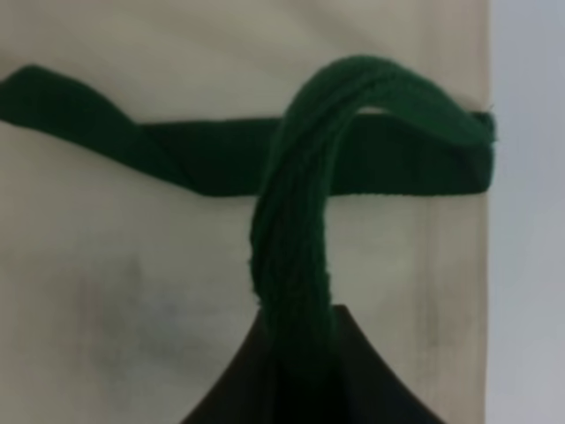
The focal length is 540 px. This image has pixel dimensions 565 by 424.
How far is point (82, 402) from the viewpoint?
0.825 feet

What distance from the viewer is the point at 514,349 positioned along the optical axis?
0.332m

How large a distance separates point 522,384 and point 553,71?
0.200m

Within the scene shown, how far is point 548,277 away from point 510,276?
2.9 cm

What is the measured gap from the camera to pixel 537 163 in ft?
1.142

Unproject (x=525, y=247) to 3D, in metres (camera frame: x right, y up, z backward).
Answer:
(0.154, -0.025, -0.342)

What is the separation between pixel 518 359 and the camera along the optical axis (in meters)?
0.332

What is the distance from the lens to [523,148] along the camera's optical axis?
13.58 inches

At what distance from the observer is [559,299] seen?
0.345 metres

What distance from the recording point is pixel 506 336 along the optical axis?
1.087 ft

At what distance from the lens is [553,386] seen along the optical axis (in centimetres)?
33.8

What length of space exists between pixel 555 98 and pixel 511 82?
3.7 cm

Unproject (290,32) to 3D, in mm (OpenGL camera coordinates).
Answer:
(4, 93, -285)

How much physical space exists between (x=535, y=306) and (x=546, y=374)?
0.042 meters

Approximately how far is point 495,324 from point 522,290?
0.096 feet

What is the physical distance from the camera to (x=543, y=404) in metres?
0.334

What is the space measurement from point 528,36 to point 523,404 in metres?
0.230

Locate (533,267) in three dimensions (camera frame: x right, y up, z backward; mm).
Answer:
(159, -37, -343)
